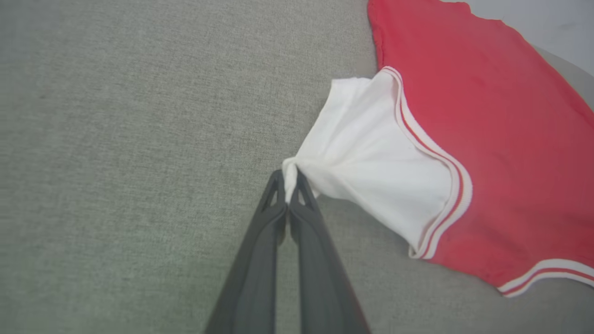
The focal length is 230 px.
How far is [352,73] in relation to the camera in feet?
0.661

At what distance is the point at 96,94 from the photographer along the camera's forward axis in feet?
0.461

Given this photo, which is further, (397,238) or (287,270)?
(397,238)

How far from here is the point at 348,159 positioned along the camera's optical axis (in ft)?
0.489

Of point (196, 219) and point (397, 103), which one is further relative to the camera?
point (397, 103)

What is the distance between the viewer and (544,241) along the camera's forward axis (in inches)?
7.23

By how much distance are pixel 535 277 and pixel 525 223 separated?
43 mm

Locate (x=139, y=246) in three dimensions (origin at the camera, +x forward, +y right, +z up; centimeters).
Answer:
(11.6, -8.4, -4.6)

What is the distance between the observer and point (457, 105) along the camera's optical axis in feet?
0.749

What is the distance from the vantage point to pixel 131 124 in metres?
0.137

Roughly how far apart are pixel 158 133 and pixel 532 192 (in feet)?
1.029

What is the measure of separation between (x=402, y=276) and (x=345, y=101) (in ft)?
0.409

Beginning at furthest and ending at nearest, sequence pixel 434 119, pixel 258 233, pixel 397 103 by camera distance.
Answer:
pixel 434 119, pixel 397 103, pixel 258 233

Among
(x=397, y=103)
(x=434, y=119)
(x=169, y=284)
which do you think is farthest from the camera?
(x=434, y=119)

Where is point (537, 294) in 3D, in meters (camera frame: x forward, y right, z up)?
(0.163, 0.186, -0.106)

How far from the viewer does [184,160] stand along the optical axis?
13.6 cm

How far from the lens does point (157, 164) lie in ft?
0.432

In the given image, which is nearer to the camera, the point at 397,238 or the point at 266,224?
the point at 266,224

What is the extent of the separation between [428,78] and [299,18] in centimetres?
14.7

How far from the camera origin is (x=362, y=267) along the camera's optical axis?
140 millimetres

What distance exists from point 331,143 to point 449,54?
0.743 ft

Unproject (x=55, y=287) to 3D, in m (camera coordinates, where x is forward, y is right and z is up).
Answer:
(0.102, -0.118, -0.063)

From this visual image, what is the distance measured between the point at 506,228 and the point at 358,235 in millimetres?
136
